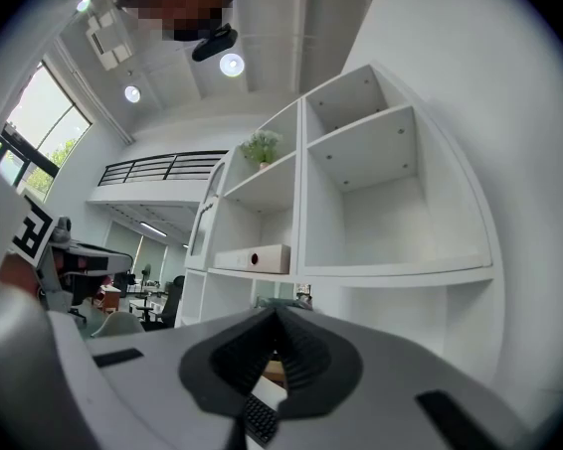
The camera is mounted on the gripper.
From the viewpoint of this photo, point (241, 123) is 322.0 centimetres away.
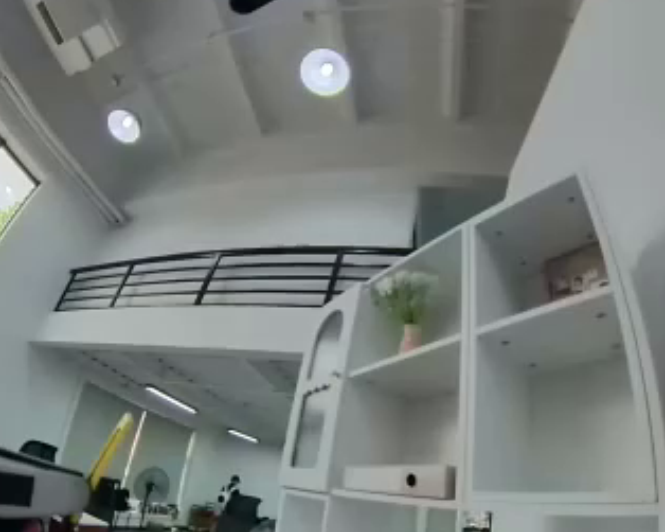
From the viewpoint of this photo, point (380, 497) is 51.5 centimetres away.
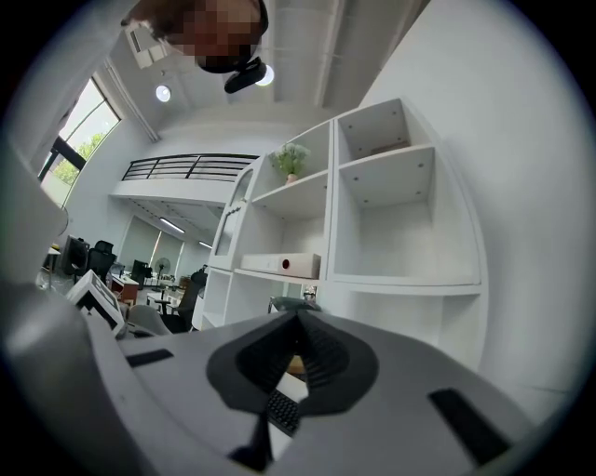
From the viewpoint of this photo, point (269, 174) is 71.8 centimetres away.
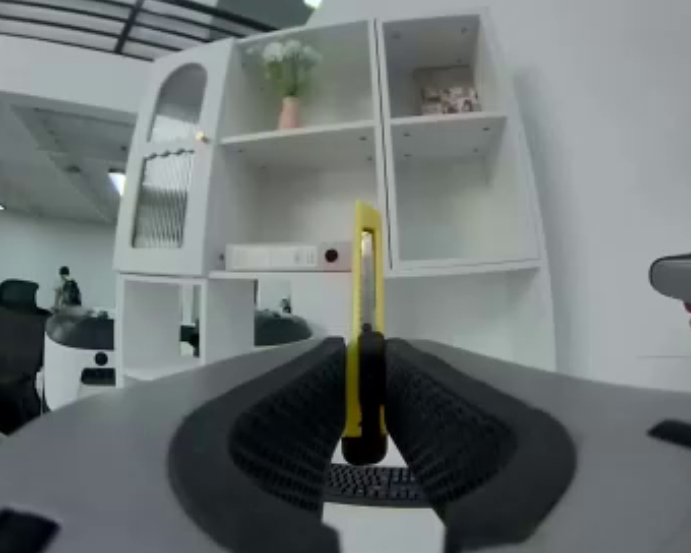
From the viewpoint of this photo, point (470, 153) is 73.0 centimetres away.
